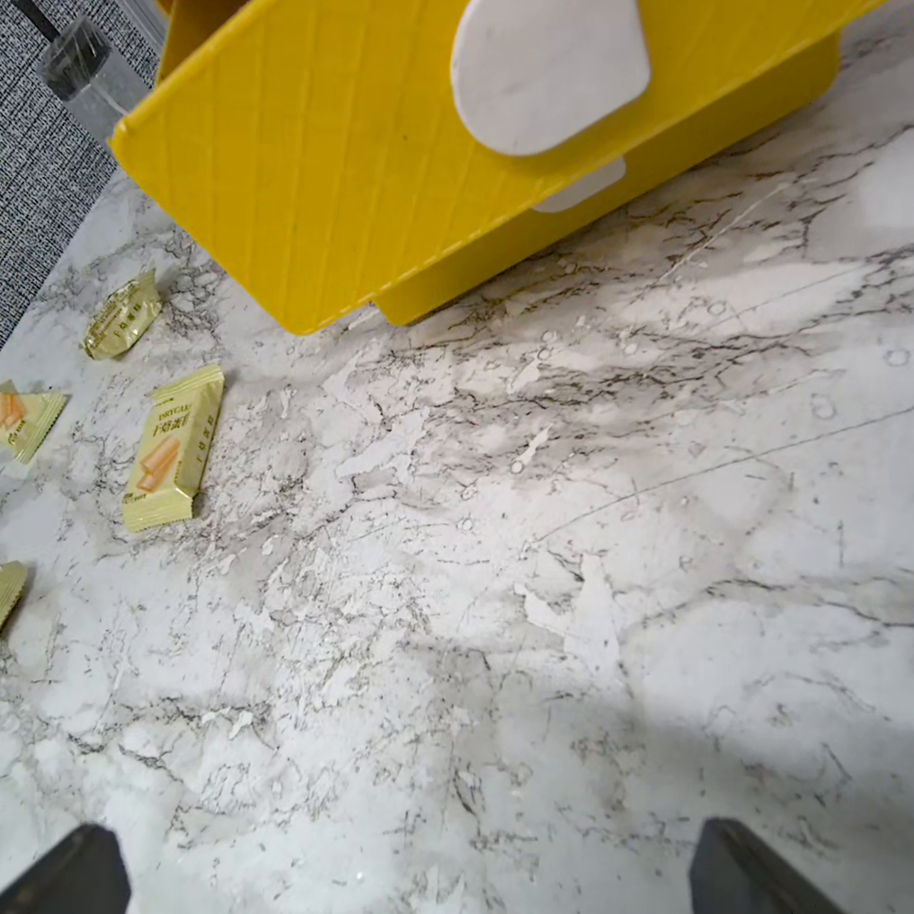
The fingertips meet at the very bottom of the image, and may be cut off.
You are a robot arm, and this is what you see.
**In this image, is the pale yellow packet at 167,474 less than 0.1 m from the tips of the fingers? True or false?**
false

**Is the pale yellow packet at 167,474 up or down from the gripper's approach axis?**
down

